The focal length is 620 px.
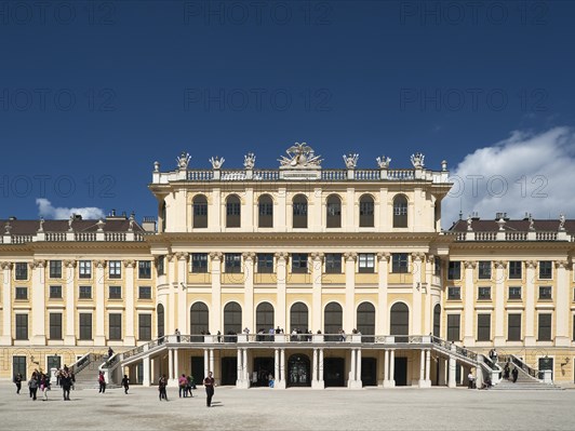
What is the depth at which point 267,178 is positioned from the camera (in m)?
51.5

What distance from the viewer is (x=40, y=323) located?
55.2 metres

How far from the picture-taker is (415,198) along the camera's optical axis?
51276 millimetres

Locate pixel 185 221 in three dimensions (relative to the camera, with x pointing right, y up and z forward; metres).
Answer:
(-8.46, -0.54, 51.69)

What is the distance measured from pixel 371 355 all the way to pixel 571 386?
1623 centimetres

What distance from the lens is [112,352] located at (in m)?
52.9

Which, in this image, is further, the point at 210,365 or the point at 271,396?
the point at 210,365

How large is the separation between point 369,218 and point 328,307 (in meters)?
8.02

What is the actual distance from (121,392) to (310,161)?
23196 millimetres

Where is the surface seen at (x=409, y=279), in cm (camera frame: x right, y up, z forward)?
(996, -522, 5106)

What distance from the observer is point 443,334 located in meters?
53.7

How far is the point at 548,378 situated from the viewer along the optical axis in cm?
4824

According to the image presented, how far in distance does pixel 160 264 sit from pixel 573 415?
1386 inches

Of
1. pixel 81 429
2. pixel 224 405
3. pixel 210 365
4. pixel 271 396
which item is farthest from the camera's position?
pixel 210 365

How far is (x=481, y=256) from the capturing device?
54254 millimetres

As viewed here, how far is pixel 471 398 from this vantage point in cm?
3837

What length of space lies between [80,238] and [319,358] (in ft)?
78.2

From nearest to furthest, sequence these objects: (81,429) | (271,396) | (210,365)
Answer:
1. (81,429)
2. (271,396)
3. (210,365)

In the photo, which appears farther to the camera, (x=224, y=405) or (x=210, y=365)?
(x=210, y=365)

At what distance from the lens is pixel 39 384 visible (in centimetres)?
3627

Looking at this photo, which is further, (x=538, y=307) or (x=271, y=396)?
(x=538, y=307)

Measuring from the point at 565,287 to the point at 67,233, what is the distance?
144ft

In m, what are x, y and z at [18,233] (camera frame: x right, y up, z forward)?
(-26.04, -1.78, 60.59)
